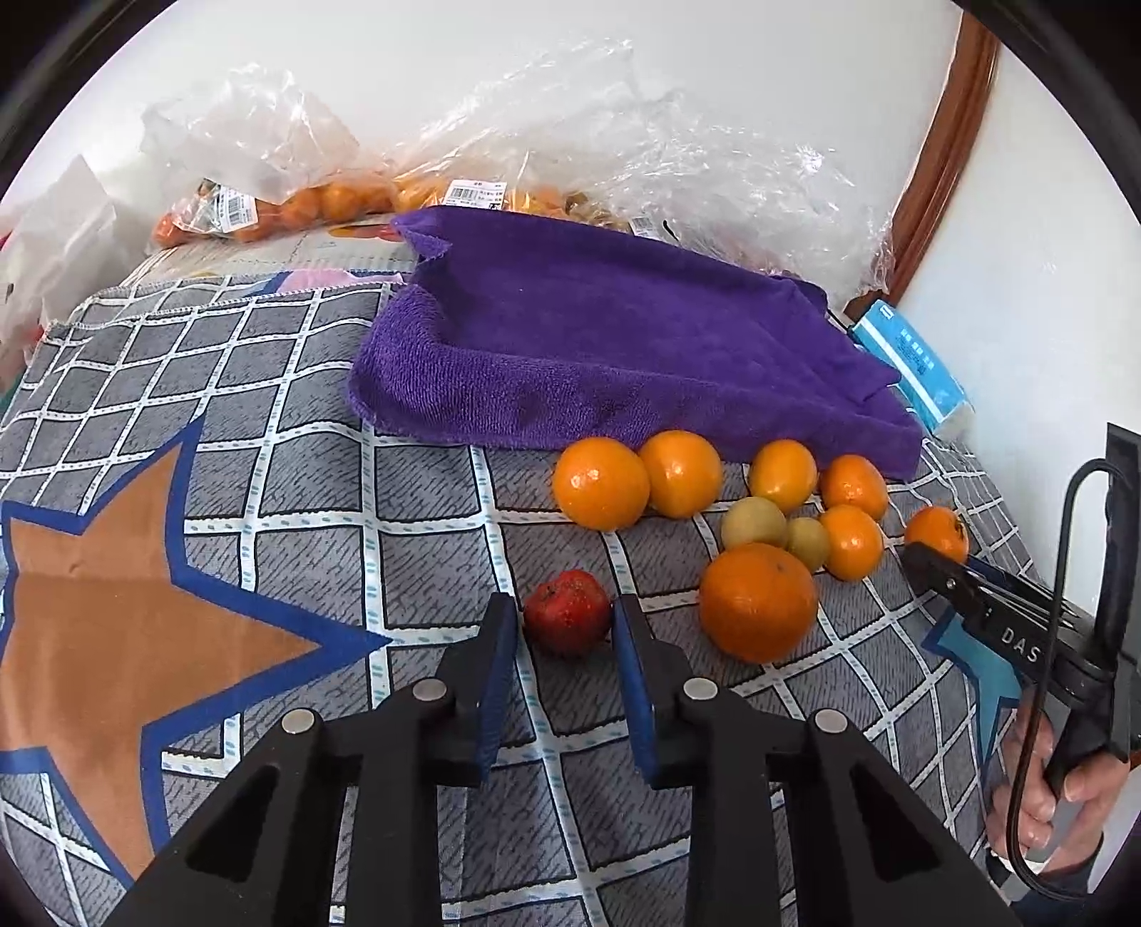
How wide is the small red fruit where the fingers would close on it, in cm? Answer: ~2.4cm.
